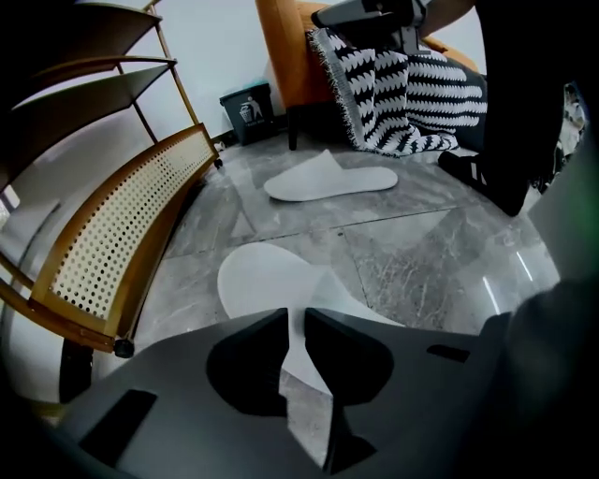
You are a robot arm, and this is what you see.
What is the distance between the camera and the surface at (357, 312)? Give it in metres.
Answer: That's 0.137 metres.
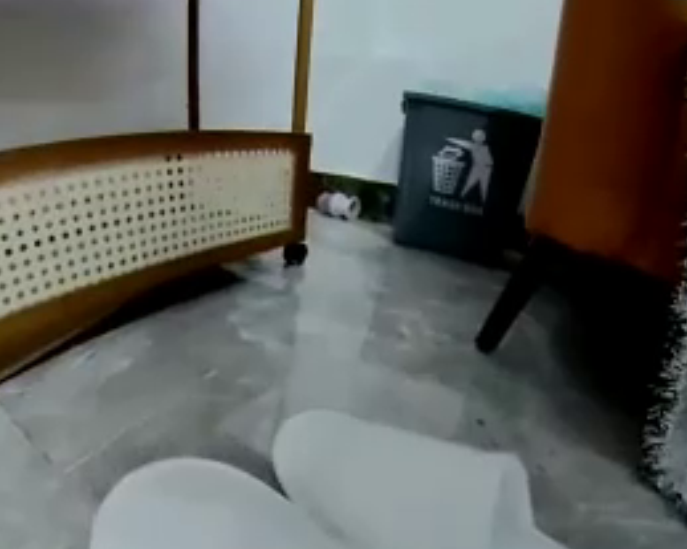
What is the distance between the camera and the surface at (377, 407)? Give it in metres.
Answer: That's 0.326 metres.
